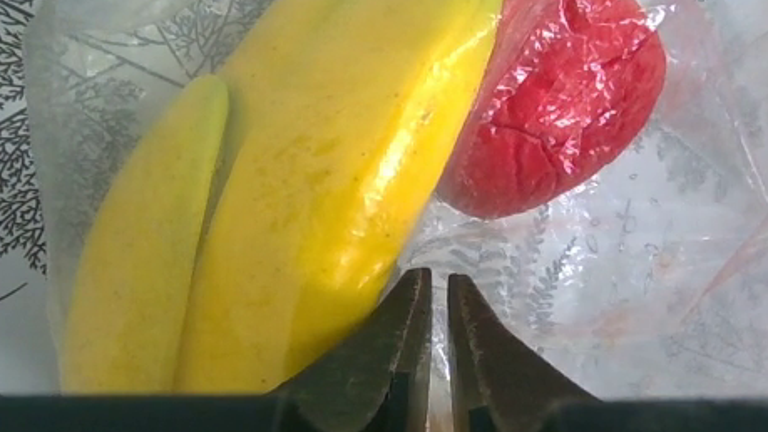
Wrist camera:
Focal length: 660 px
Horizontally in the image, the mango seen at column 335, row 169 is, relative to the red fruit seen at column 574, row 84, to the left.
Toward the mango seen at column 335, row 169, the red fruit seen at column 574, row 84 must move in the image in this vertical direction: down.
